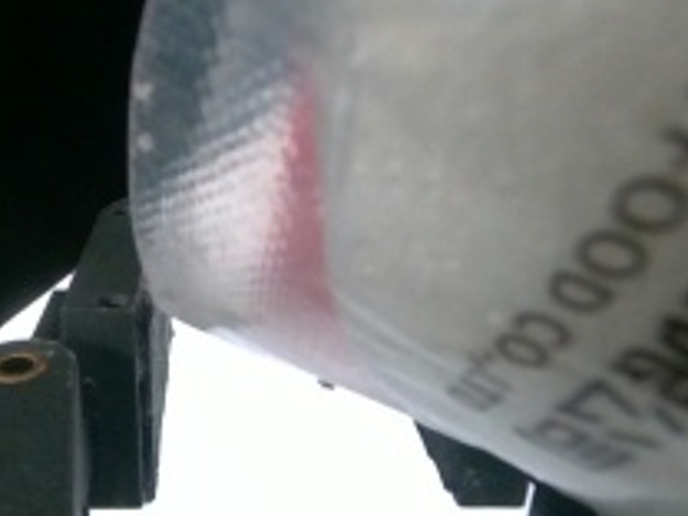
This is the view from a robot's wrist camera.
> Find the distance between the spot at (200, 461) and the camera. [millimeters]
307 millimeters
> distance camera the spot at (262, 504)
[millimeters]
285 millimeters
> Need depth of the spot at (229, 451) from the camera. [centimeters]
30.6 centimeters
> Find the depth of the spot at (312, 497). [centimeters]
28.1 centimeters
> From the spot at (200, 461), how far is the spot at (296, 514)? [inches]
2.1 inches
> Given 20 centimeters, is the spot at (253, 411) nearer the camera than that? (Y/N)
N
